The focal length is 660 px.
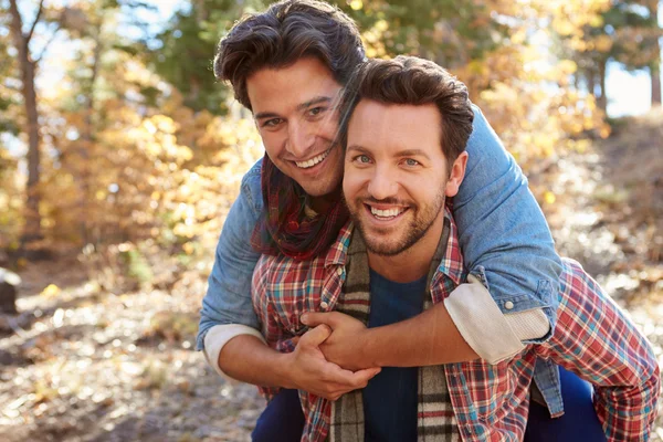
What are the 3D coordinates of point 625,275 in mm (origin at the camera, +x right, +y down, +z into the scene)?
(3078, 572, 6883)

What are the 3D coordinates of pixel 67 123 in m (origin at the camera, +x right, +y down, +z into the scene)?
(-5.39, -2.00, 13.46)

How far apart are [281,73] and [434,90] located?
0.60m

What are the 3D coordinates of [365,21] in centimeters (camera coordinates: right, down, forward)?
(24, -143, 472)

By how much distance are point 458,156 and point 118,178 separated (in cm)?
864

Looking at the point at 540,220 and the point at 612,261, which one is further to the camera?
the point at 612,261

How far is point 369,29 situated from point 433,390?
3.41 meters

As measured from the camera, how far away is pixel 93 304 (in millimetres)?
8695

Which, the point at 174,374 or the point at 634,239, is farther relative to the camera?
the point at 634,239

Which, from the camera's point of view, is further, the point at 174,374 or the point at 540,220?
the point at 174,374

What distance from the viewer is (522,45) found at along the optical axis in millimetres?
6609

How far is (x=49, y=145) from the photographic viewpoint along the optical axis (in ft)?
51.2

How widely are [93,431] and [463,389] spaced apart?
344 centimetres

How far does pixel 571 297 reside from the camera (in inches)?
80.5

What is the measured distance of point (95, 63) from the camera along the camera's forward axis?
1639 centimetres

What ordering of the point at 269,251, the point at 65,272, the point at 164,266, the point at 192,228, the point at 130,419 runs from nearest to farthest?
the point at 269,251, the point at 130,419, the point at 192,228, the point at 164,266, the point at 65,272

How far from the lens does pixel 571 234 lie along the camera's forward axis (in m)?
8.97

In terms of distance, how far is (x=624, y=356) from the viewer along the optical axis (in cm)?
212

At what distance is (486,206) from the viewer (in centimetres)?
206

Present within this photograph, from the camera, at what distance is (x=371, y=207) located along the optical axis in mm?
2076

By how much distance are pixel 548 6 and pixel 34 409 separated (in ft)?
18.2

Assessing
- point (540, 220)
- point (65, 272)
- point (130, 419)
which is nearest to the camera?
point (540, 220)

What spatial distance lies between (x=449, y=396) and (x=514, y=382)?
251 millimetres
